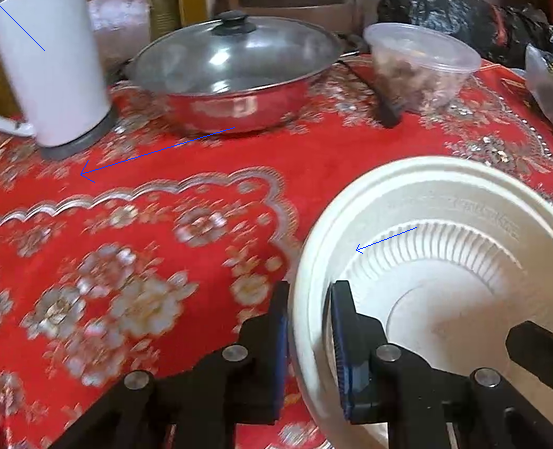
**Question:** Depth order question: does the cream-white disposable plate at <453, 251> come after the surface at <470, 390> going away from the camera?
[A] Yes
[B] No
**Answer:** [A] Yes

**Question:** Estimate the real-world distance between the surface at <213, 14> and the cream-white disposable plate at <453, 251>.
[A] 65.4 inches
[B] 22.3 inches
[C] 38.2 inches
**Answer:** [C] 38.2 inches

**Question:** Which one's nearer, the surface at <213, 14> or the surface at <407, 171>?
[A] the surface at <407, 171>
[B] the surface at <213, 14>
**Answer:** [A] the surface at <407, 171>

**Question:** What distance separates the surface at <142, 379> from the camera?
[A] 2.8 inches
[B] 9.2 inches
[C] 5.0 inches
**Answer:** [A] 2.8 inches

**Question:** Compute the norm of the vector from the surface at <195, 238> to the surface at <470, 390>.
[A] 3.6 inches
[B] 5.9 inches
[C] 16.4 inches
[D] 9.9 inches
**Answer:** [D] 9.9 inches

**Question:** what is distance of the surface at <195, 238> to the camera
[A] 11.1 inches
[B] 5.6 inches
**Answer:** [A] 11.1 inches

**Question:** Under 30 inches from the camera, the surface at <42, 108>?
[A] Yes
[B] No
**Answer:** [A] Yes

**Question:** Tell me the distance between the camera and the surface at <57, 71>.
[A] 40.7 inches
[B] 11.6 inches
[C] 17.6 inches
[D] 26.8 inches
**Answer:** [B] 11.6 inches

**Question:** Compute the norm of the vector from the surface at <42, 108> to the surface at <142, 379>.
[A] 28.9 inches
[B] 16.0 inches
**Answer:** [B] 16.0 inches

